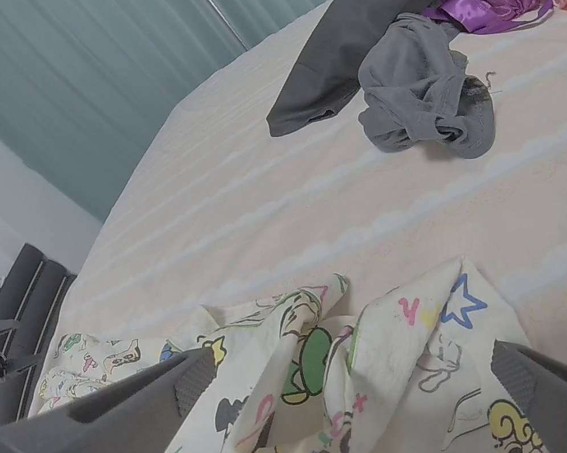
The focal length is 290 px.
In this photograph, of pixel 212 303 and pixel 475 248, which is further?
pixel 212 303

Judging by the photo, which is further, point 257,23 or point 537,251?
point 257,23

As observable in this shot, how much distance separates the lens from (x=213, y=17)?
3.955ft

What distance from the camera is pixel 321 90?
33.3 centimetres

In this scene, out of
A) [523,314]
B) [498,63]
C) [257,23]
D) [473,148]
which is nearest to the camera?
[523,314]

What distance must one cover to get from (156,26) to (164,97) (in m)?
0.396

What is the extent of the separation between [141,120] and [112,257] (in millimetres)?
1411

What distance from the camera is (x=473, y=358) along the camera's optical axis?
112 millimetres

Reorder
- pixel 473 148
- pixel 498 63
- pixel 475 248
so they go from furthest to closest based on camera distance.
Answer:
pixel 498 63 > pixel 473 148 > pixel 475 248

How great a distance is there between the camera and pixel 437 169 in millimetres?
188

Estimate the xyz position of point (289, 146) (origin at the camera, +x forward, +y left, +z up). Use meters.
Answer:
(0.342, -0.005, 0.093)

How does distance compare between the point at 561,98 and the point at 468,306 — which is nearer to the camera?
the point at 468,306

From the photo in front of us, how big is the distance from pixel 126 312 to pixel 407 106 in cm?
39.6

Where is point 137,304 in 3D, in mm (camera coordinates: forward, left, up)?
(357, 184, -97)

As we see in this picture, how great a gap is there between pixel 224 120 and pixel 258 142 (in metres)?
0.239

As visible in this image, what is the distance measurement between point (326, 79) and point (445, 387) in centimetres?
32.6

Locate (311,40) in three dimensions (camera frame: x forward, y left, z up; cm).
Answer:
(31.7, -2.7, 22.4)

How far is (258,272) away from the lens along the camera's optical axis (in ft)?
0.806

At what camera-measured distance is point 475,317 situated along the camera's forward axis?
111 mm

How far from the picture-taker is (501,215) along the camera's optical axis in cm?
13.7

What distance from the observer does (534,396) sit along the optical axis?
5.6cm

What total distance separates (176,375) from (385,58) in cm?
26.8

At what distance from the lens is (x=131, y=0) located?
1.136m
